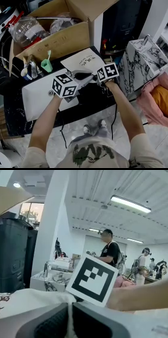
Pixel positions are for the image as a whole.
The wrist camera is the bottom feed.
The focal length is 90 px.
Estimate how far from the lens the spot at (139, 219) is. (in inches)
about 123.0 inches
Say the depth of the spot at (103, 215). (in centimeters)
about 349.0 centimeters
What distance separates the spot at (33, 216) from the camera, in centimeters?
about 333.6 centimeters
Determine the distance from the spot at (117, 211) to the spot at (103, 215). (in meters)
about 0.659 meters
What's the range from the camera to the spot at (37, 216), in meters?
about 3.357 meters
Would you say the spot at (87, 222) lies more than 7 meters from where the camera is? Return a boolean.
false
